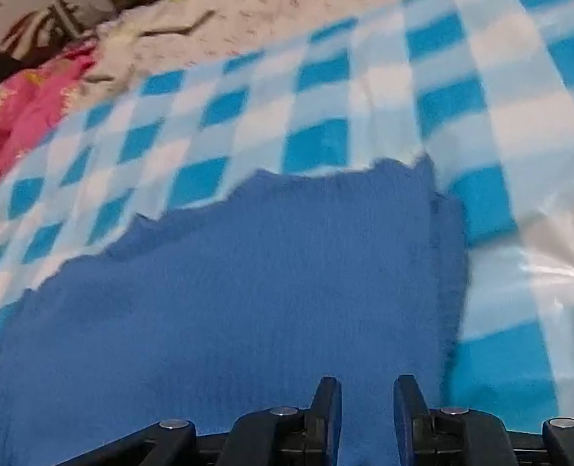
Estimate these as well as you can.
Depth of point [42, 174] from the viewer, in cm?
Around 64.2 cm.
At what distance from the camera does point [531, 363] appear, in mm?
Around 189 mm.
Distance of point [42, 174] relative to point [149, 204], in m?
Around 0.299 m.
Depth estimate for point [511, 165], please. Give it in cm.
Around 26.4 cm.
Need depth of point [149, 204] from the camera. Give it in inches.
Around 17.5 in.
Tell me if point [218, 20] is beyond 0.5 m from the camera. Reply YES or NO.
YES.
